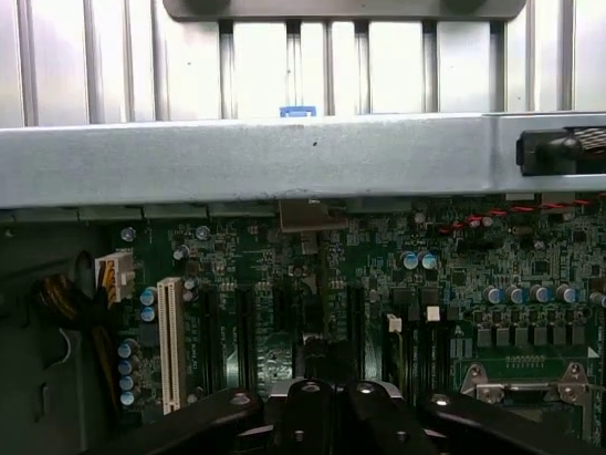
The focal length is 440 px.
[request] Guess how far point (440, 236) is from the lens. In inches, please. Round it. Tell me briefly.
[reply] Point (440, 236) lies at roughly 10 inches from the camera.
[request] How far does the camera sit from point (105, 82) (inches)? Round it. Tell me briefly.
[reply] The distance between the lens and point (105, 82) is 10 inches.
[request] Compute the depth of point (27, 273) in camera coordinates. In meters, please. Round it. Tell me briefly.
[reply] The distance from the camera to point (27, 273) is 0.19 meters.
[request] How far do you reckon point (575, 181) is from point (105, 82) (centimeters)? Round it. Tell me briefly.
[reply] The segment joining point (575, 181) and point (105, 82) has a length of 26 centimeters.
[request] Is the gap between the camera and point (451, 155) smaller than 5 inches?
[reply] yep
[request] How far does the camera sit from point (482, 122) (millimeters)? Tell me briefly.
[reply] From the lens, point (482, 122) is about 90 millimeters away.
